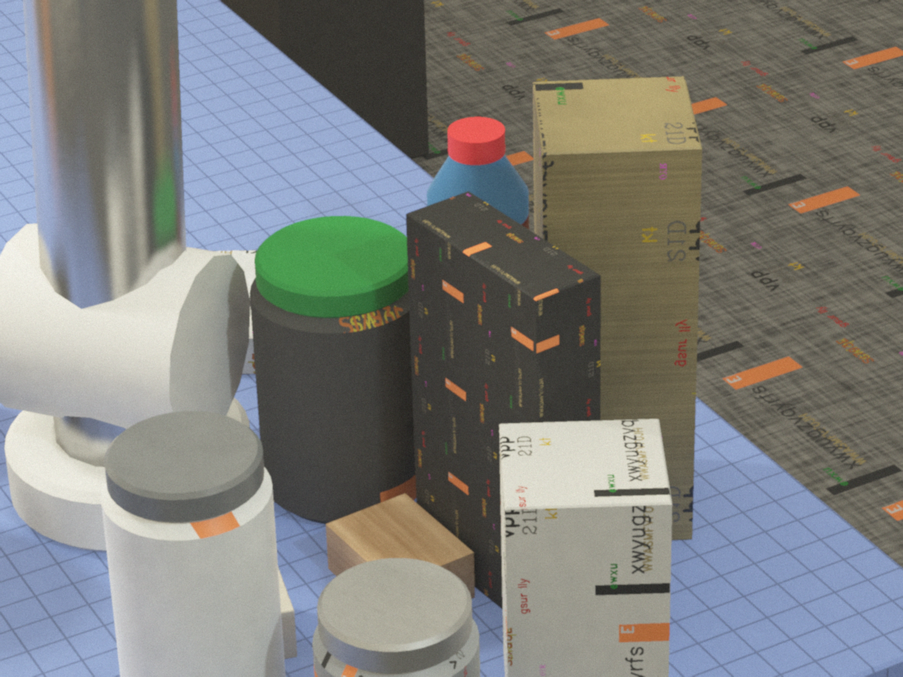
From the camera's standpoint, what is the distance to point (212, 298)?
1330 mm

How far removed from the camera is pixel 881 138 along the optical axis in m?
3.200

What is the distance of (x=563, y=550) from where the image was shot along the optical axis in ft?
3.835

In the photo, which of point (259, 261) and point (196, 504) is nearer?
point (196, 504)

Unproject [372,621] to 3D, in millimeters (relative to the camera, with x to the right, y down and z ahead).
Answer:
(-33, 116, 1143)

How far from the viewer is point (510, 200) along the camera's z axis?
1464mm

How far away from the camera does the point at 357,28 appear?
306.1 centimetres

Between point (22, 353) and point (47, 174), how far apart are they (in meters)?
0.090

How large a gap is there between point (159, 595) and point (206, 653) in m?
0.034

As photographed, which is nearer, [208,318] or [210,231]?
[208,318]

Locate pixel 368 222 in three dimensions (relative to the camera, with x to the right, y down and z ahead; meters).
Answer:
(-0.040, -0.056, 1.354)

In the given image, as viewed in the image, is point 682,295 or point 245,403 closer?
point 682,295

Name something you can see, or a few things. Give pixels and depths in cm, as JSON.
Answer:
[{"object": "jar", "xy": [396, 623], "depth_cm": 114.2}]

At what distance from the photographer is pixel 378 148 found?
5.615ft

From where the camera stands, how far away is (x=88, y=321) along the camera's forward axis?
1.309 meters

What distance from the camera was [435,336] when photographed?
1273 millimetres

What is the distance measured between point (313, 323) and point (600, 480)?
19.6 cm

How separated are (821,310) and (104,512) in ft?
5.904
